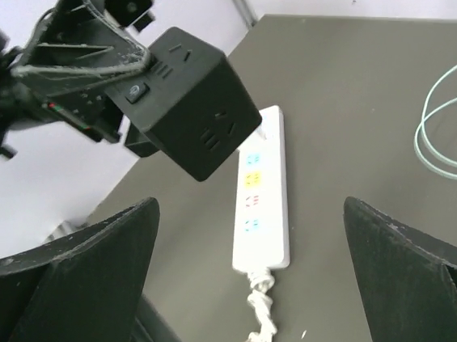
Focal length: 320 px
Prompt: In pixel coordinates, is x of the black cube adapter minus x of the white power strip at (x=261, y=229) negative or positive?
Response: negative

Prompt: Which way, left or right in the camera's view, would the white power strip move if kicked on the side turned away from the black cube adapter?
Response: left

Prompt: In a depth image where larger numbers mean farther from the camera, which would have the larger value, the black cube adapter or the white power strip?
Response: the white power strip

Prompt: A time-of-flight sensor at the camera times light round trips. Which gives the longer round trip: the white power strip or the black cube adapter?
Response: the white power strip

